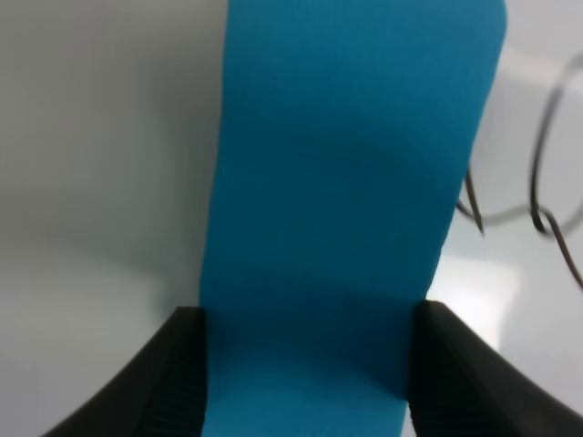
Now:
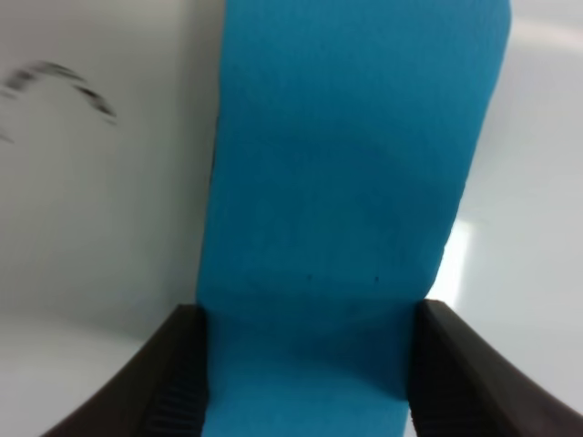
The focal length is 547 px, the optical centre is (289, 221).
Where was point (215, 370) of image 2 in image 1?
moved
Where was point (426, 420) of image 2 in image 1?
on the gripper
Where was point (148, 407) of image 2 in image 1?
on the gripper
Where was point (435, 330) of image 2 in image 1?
on the gripper
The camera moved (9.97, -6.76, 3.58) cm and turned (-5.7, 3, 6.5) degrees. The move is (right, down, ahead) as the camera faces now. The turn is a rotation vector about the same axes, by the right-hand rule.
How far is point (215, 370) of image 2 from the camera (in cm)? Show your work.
Same point in image 1: it moved, so can't triangulate
Depth by eye ≈ 11.7 cm
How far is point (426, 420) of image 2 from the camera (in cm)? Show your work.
Same point in image 1: it moves with the camera, so can't triangulate
Depth by eye ≈ 10.8 cm
